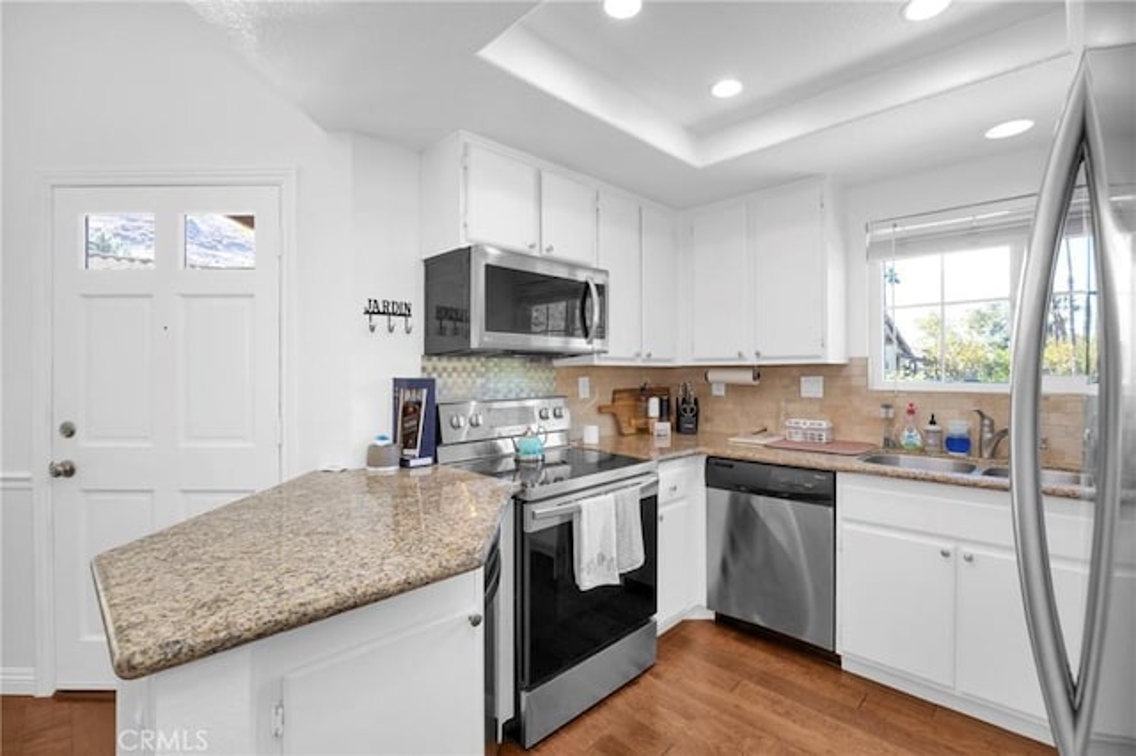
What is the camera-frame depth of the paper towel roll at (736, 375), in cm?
307.2
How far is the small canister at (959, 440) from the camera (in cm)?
237.7
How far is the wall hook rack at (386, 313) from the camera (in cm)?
213.7
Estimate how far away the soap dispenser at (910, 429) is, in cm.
252.8
